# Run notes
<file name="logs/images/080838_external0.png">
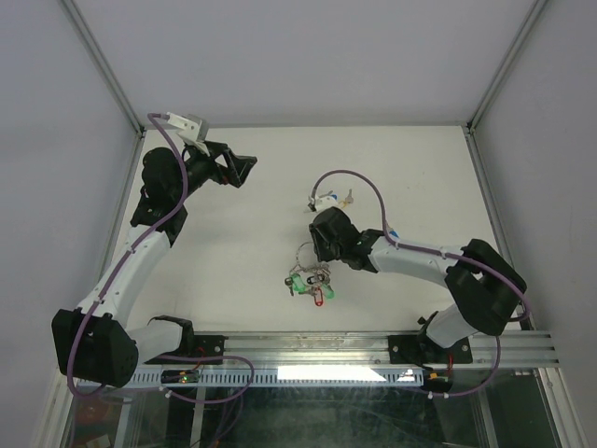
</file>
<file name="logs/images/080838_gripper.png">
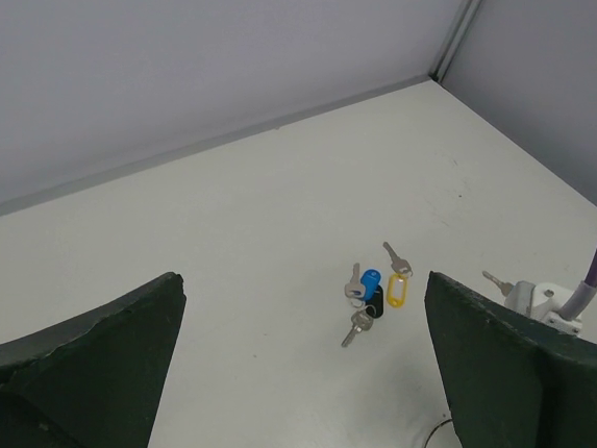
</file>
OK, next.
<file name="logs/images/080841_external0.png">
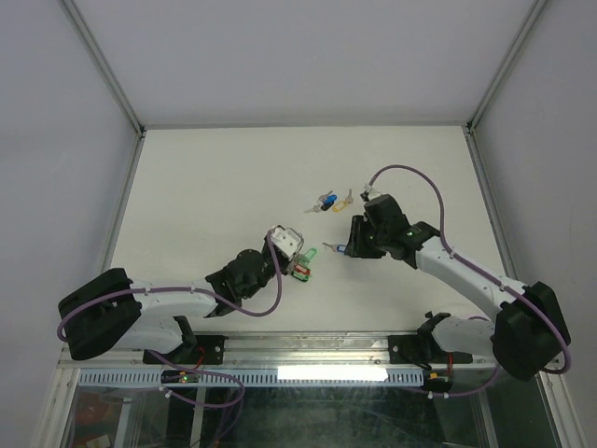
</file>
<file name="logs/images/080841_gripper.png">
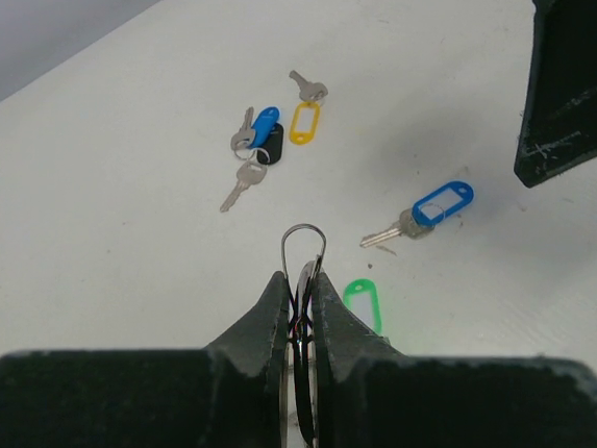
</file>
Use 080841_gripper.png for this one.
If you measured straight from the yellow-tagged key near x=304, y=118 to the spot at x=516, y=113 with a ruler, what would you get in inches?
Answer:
The actual distance between the yellow-tagged key near x=304, y=118 and the spot at x=516, y=113 is close to 6.9 inches.
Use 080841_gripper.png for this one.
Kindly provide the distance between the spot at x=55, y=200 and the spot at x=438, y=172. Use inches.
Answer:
The distance of the spot at x=55, y=200 from the spot at x=438, y=172 is about 13.3 inches.
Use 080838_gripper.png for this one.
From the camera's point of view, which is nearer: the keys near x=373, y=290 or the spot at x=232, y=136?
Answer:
Between the spot at x=232, y=136 and the keys near x=373, y=290, the nearer to the camera turns out to be the keys near x=373, y=290.
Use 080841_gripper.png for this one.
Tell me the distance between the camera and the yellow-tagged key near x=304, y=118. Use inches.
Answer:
Judging by eye, the yellow-tagged key near x=304, y=118 is 14.4 inches from the camera.
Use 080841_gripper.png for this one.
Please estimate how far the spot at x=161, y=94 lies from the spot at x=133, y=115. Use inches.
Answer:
The Euclidean distance from the spot at x=161, y=94 to the spot at x=133, y=115 measures 1.5 inches.
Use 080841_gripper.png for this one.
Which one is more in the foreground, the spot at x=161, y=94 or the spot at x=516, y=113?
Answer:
Between the spot at x=161, y=94 and the spot at x=516, y=113, the one more in the foreground is the spot at x=516, y=113.
